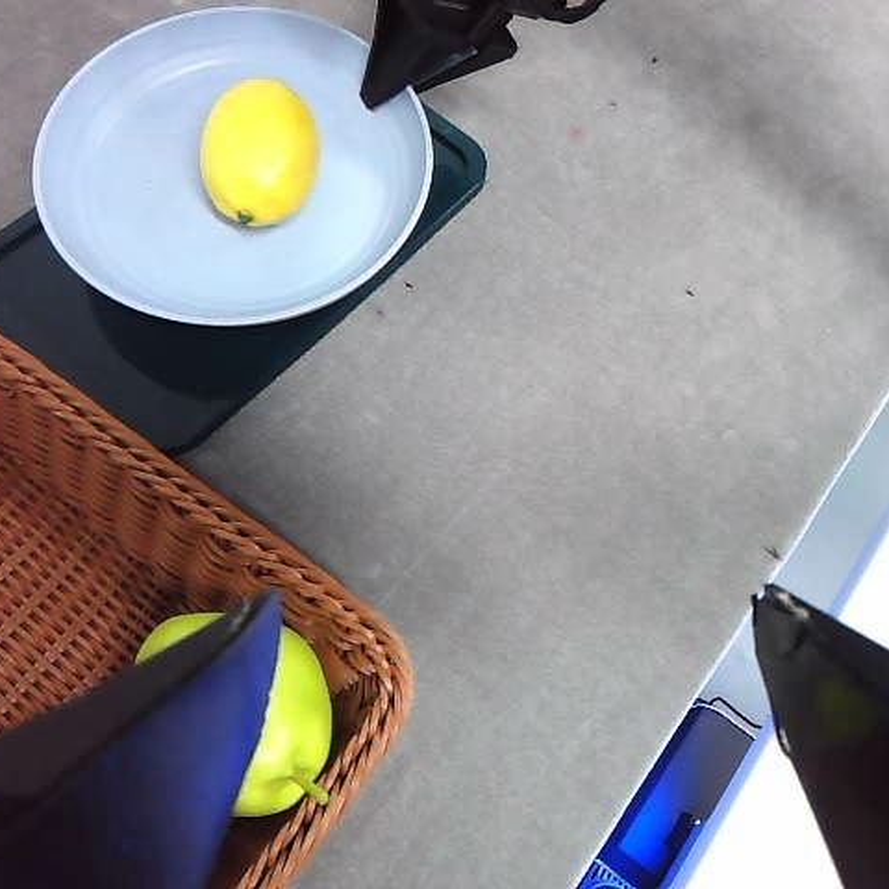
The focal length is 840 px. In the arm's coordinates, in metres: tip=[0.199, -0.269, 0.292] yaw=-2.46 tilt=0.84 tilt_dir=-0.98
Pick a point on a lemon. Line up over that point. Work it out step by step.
Lemon: pixel (262, 150)
Going straight down, the gripper lands at: (462, 802)
Offset right in the image ~ -0.112 m
Offset up in the image ~ 0.301 m
Image right, in the arm's axes = (cos(yaw), sin(yaw)) = (cos(-2.46), sin(-2.46)) = (-0.777, -0.630)
Image up, in the arm's axes = (-sin(yaw), cos(yaw)) = (0.630, -0.777)
Move = offset right * image right + offset up * image up = -0.112 * (-0.777, -0.630) + 0.301 * (0.630, -0.777) = (0.277, -0.163) m
New position = tip + move = (0.199, -0.269) + (0.277, -0.163) = (0.476, -0.432) m
Distance to move = sqrt(0.277**2 + (-0.163)**2) = 0.321 m
Lined up before moving (within 0.02 m)? 0.321 >= 0.02, so no
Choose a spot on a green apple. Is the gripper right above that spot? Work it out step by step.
Green apple: pixel (306, 712)
Going straight down, the gripper lands at: (462, 802)
Offset right in the image ~ -0.060 m
Offset up in the image ~ 0.024 m
Image right, in the arm's axes = (cos(yaw), sin(yaw)) = (cos(-2.46), sin(-2.46)) = (-0.777, -0.630)
Image up, in the arm's axes = (-sin(yaw), cos(yaw)) = (0.630, -0.777)
Move = offset right * image right + offset up * image up = -0.060 * (-0.777, -0.630) + 0.024 * (0.630, -0.777) = (0.062, 0.019) m
New position = tip + move = (0.199, -0.269) + (0.062, 0.019) = (0.261, -0.250) m
Distance to move = sqrt(0.062**2 + 0.019**2) = 0.065 m
Lined up (within 0.02 m)? 0.065 >= 0.02, so no
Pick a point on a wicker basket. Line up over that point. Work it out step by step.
Wicker basket: pixel (26, 538)
Going straight down, the gripper lands at: (462, 802)
Offset right in the image ~ -0.201 m
Offset up in the image ~ 0.109 m
Image right, in the arm's axes = (cos(yaw), sin(yaw)) = (cos(-2.46), sin(-2.46)) = (-0.777, -0.630)
Image up, in the arm's axes = (-sin(yaw), cos(yaw)) = (0.630, -0.777)
Move = offset right * image right + offset up * image up = -0.201 * (-0.777, -0.630) + 0.109 * (0.630, -0.777) = (0.225, 0.042) m
New position = tip + move = (0.199, -0.269) + (0.225, 0.042) = (0.424, -0.227) m
Distance to move = sqrt(0.225**2 + 0.042**2) = 0.229 m
Lined up before moving (within 0.02 m)? 0.229 >= 0.02, so no
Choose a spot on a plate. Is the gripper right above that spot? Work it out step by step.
Plate: pixel (139, 260)
Going straight down, the gripper lands at: (462, 802)
Offset right in the image ~ -0.177 m
Offset up in the image ~ 0.262 m
Image right, in the arm's axes = (cos(yaw), sin(yaw)) = (cos(-2.46), sin(-2.46)) = (-0.777, -0.630)
Image up, in the arm's axes = (-sin(yaw), cos(yaw)) = (0.630, -0.777)
Move = offset right * image right + offset up * image up = -0.177 * (-0.777, -0.630) + 0.262 * (0.630, -0.777) = (0.303, -0.092) m
New position = tip + move = (0.199, -0.269) + (0.303, -0.092) = (0.502, -0.361) m
Distance to move = sqrt(0.303**2 + (-0.092)**2) = 0.317 m
Lined up (within 0.02 m)? 0.317 >= 0.02, so no
